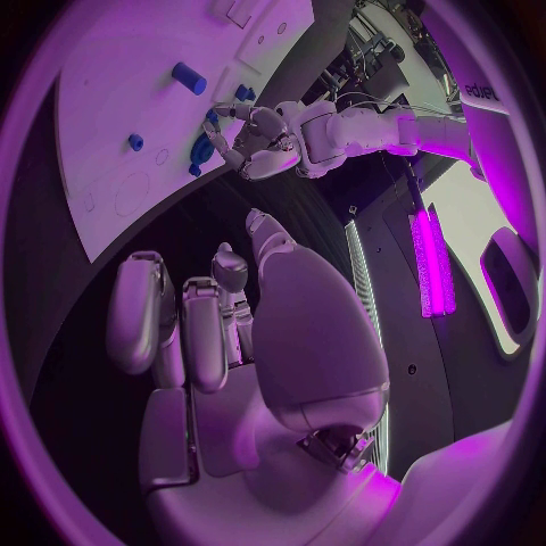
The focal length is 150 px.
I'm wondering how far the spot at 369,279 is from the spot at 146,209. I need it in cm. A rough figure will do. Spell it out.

two hundred thirty-nine centimetres

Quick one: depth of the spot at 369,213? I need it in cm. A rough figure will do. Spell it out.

two hundred sixty centimetres

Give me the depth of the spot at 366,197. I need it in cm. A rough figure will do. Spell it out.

two hundred sixty-eight centimetres

